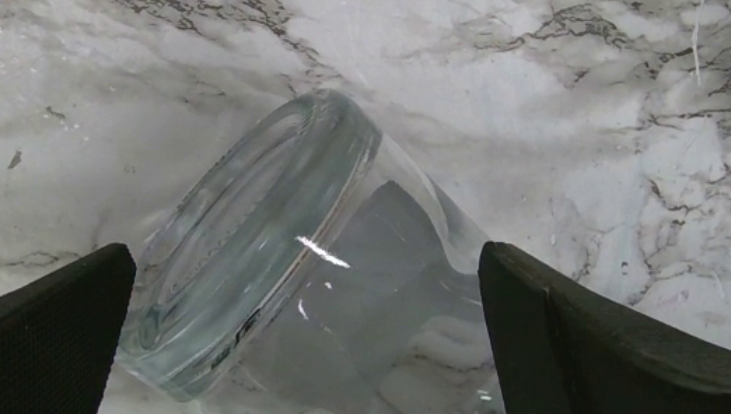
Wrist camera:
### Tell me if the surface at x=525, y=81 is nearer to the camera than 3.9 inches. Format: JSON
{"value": false}

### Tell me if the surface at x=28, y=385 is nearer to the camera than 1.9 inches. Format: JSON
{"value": false}

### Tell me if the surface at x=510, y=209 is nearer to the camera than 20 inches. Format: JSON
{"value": true}

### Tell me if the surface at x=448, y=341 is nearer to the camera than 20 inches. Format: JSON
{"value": true}

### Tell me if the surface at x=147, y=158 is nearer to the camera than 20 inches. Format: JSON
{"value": true}

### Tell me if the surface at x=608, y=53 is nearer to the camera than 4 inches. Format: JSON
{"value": false}

